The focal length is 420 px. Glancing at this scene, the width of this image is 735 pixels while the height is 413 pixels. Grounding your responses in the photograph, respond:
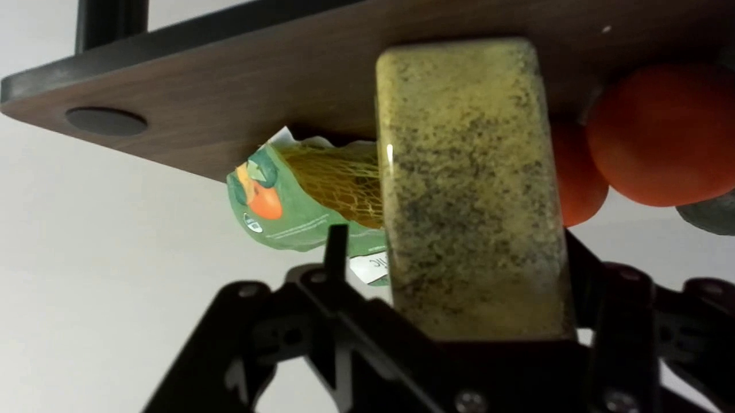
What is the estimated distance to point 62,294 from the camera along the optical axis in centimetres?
69.0

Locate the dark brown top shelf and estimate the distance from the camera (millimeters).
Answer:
(229, 97), 184 millimeters

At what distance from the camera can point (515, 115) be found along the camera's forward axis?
14.2cm

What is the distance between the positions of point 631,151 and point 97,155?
2.535ft

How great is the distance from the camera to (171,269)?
63.7cm

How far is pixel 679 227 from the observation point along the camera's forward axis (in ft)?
1.594

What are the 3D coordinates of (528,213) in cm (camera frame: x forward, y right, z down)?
(13.8, 5.2, 0.2)

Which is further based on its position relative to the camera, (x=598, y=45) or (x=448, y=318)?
(x=598, y=45)

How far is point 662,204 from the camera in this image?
183 mm

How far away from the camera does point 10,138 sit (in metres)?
0.755

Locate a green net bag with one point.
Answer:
(304,206)

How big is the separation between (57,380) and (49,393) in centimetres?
2.5

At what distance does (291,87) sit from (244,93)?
21 mm

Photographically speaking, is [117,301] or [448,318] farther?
[117,301]

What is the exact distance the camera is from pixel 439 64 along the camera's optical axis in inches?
5.67

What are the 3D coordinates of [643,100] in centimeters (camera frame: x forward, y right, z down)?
(17.2, 11.2, -4.4)

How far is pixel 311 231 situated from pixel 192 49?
127mm

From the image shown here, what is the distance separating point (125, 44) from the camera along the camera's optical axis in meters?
0.156

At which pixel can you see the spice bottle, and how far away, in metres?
(471, 189), 0.140 metres

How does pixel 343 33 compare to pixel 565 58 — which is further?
pixel 565 58
